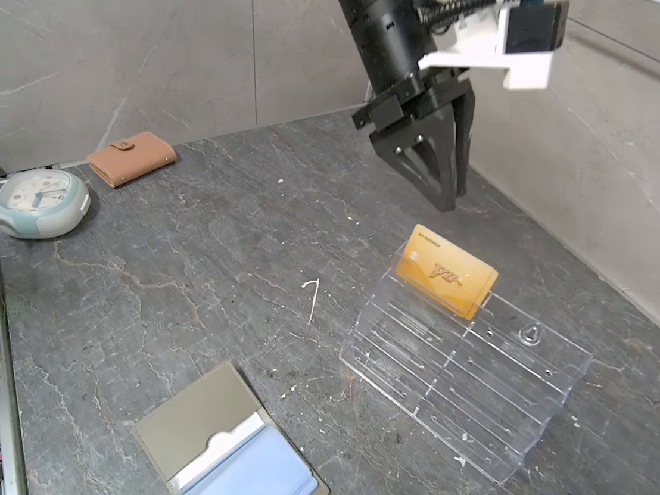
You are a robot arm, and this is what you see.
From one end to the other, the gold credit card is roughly 3.7 inches.
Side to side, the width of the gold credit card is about 2.1 inches.
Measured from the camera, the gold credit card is 16.0 inches away.
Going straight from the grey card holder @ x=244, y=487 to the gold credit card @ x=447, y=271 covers 10.6 inches.
